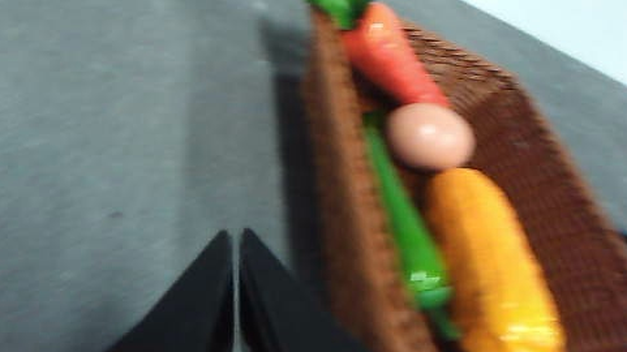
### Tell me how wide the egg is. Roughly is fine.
about 6 cm

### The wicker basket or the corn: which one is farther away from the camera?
the wicker basket

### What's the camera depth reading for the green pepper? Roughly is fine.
about 30 cm

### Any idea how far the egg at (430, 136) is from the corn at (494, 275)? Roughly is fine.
about 11 cm

